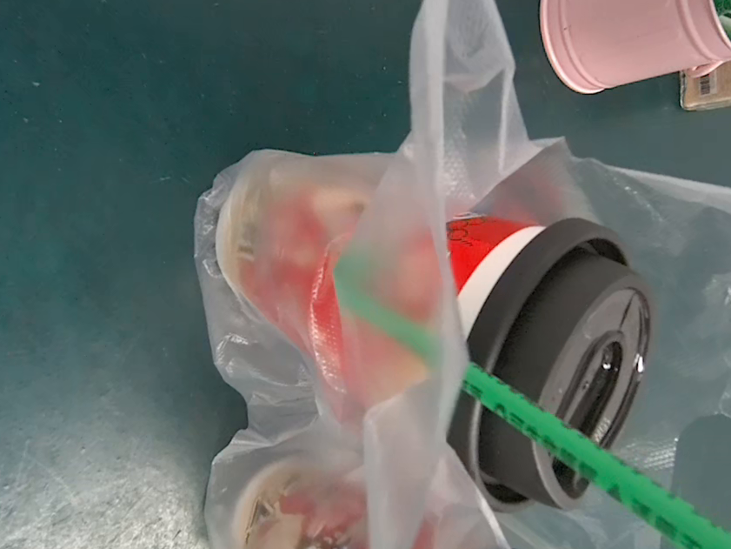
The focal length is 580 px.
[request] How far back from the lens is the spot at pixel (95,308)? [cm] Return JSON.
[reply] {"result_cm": 26.5}
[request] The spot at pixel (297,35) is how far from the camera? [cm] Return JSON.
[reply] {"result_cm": 30.8}
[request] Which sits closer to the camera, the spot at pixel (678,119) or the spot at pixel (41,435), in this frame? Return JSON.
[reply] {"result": "spot at pixel (41,435)"}
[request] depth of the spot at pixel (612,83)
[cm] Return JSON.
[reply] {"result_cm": 39.1}
